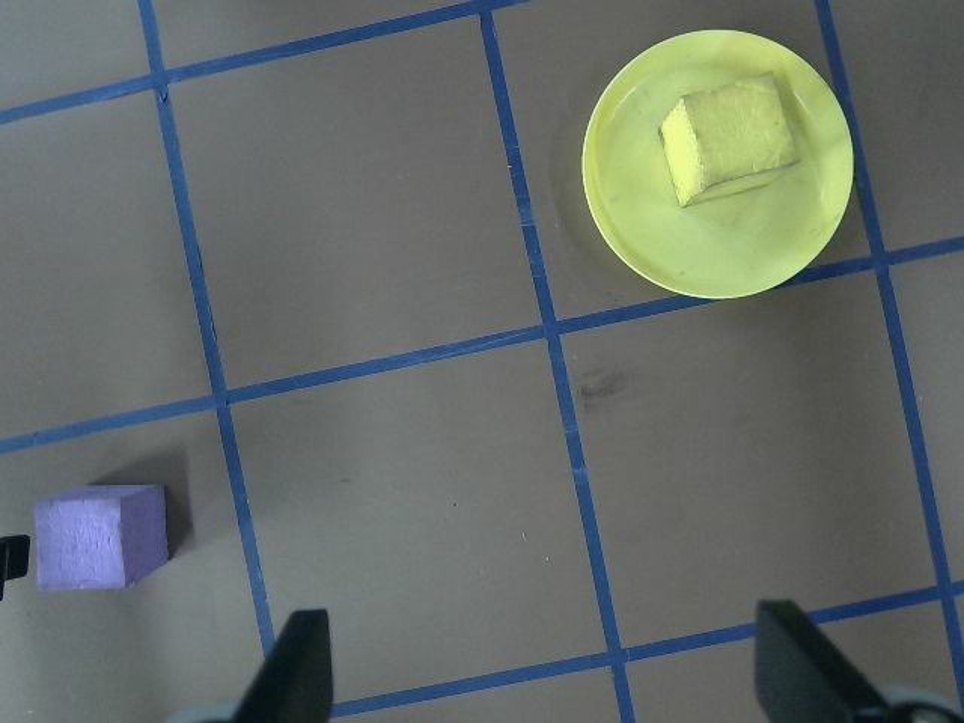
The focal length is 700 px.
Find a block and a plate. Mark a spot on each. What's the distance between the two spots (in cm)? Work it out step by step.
Block: pixel (101, 535), depth ~ 45.7 cm
Plate: pixel (738, 244), depth ~ 49.5 cm
Difference across the image ~ 47.5 cm
Depth difference = 49.5 - 45.7 = 3.8 cm
Straight-line distance = sqrt(difference across the image**2 + depth difference**2) = sqrt(47.5**2 + 3.8**2) = 47.7 cm
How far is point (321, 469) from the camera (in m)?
0.506
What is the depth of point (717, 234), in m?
0.495
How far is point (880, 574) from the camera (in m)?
0.498
